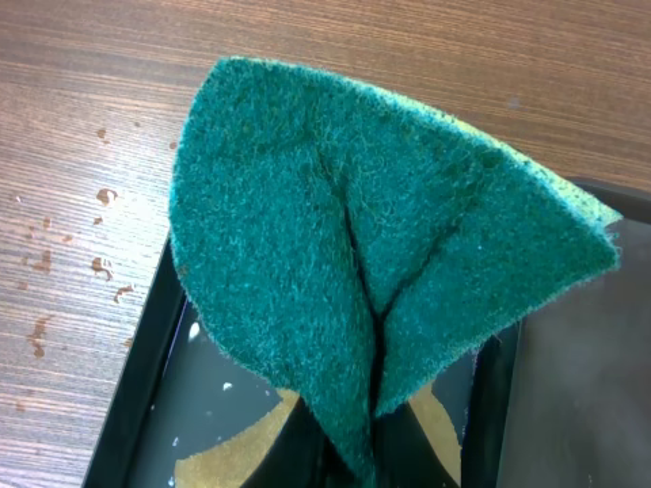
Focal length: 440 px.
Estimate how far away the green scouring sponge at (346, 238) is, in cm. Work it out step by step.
Physical size: about 5.5 cm
Edges: (234, 358), (457, 120)
Apparent size = sqrt((457 - 234)^2 + (358 - 120)^2) = 326 px
Depth = focal length * physical size / apparent size = 440 * 5.5 / 326 = 7.4 cm
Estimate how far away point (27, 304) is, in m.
0.249
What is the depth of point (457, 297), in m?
0.067
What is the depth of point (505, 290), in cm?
6.2
